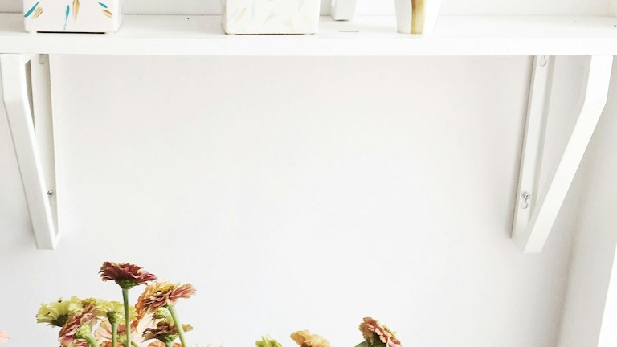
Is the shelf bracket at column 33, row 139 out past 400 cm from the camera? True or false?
False
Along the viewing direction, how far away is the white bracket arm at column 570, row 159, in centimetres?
179 cm
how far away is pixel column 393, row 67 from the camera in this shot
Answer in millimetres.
1890 mm
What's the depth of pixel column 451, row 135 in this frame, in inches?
76 in
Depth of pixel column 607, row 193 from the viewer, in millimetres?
1918 mm
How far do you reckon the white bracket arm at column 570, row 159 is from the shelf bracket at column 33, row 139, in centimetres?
69 cm
